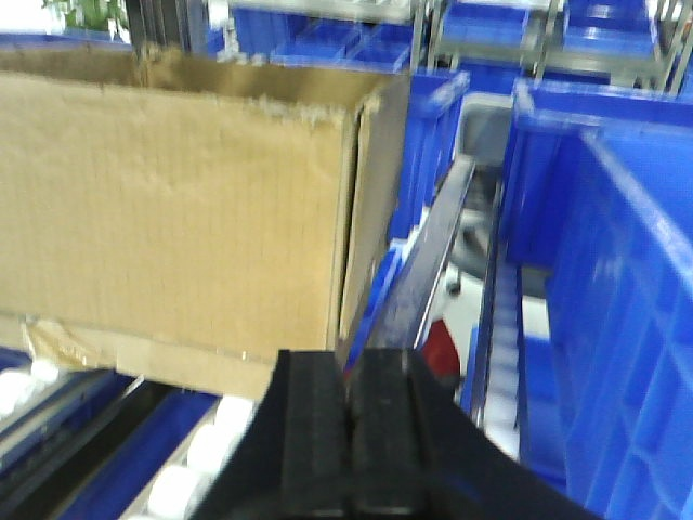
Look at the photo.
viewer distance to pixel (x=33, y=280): 0.35 metres
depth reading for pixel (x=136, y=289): 0.34 metres
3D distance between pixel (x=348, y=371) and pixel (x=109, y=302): 0.16 metres
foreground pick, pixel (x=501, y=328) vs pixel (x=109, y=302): pixel (x=109, y=302)
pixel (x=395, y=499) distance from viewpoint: 0.07 metres
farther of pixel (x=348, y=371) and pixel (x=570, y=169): pixel (x=570, y=169)
